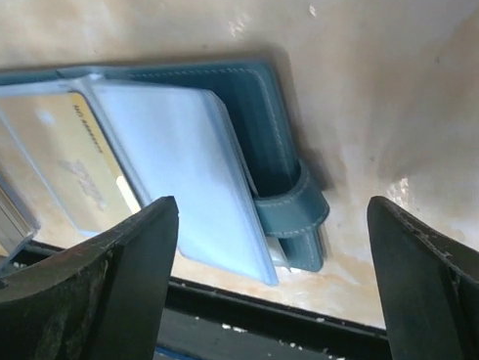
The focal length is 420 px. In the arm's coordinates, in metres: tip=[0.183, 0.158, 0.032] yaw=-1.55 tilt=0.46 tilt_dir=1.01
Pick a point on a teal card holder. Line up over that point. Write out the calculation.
Teal card holder: at (241, 79)
Spot straight below the gripper: (281, 189)
Error right in the image ~ -0.017 m
Error up in the image ~ 0.039 m
Image right, in the arm's axes = (cos(yaw), sin(yaw)) = (cos(-1.55), sin(-1.55)) = (0.021, -1.000)
Image up, in the arm's axes = (-sin(yaw), cos(yaw)) = (1.000, 0.021)
Move = error right * image right + error up * image up = -0.017 * (0.021, -1.000) + 0.039 * (1.000, 0.021) = (0.039, 0.018) m
Target = tip + move = (0.183, 0.158) + (0.039, 0.018) = (0.222, 0.176) m
Distance to move = sqrt(0.039**2 + 0.018**2) = 0.043 m
Already lined up (within 0.02 m)? 0.043 >= 0.02, so no
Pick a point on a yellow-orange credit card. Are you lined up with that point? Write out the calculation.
Yellow-orange credit card: at (51, 120)
Spot straight below the gripper: (281, 189)
Error right in the image ~ -0.115 m
Error up in the image ~ 0.000 m
Image right, in the arm's axes = (cos(yaw), sin(yaw)) = (cos(-1.55), sin(-1.55)) = (0.021, -1.000)
Image up, in the arm's axes = (-sin(yaw), cos(yaw)) = (1.000, 0.021)
Move = error right * image right + error up * image up = -0.115 * (0.021, -1.000) + 0.000 * (1.000, 0.021) = (-0.002, 0.115) m
Target = tip + move = (0.183, 0.158) + (-0.002, 0.115) = (0.181, 0.273) m
Distance to move = sqrt((-0.002)**2 + 0.115**2) = 0.115 m
Lined up (within 0.02 m)? 0.115 >= 0.02, so no
